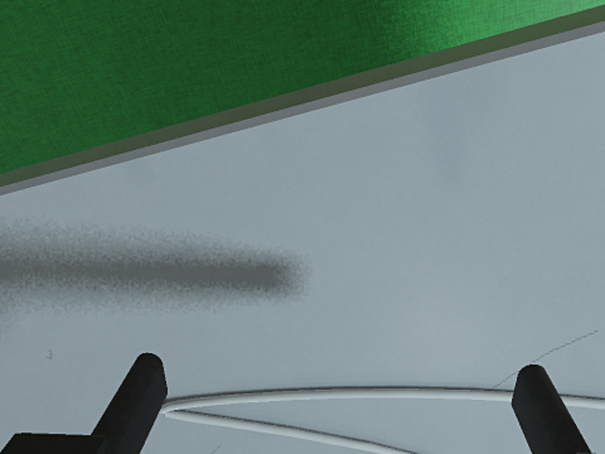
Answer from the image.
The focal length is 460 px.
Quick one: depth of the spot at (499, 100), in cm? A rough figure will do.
11 cm
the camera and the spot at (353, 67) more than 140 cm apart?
No
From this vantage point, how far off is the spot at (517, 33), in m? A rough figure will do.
0.12 m
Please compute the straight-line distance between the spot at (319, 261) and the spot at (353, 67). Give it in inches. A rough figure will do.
36 in
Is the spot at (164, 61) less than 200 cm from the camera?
Yes
